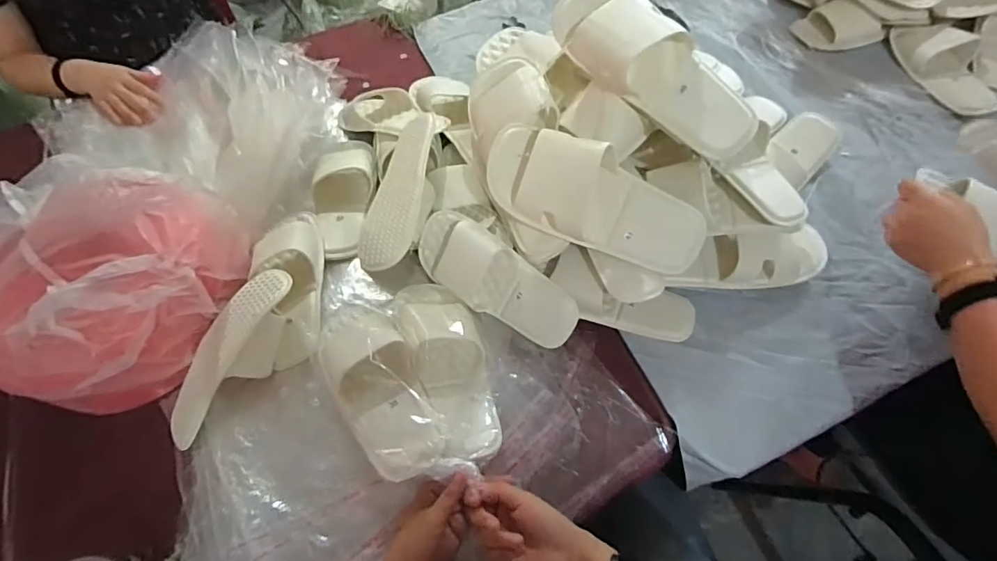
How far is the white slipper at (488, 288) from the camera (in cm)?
65.6
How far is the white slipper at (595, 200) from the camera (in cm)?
60.8
